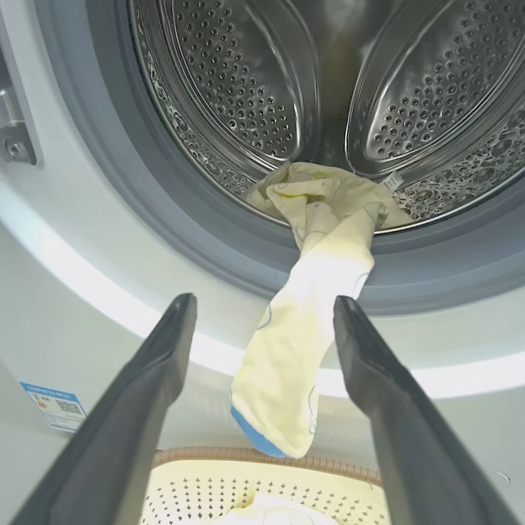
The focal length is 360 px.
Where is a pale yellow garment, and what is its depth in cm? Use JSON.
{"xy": [333, 205], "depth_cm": 29.5}
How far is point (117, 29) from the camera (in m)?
0.190
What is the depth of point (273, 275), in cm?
24.7
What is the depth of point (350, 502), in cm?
34.8
